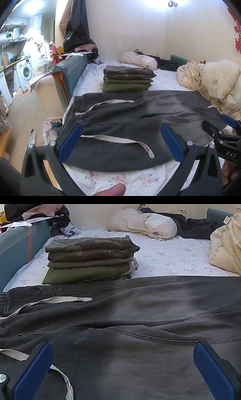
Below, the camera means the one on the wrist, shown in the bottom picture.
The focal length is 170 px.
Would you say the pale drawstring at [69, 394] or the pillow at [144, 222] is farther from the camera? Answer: That would be the pillow.
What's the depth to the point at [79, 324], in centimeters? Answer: 37.4 centimeters from the camera.
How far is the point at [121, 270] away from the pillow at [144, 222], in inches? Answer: Roughly 30.3 inches.
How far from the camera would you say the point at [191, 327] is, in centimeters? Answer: 37.2 centimeters from the camera.
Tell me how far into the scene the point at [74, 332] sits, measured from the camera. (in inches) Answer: Estimated at 14.1 inches.
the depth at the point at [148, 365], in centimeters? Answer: Roughly 31.4 centimeters from the viewpoint.
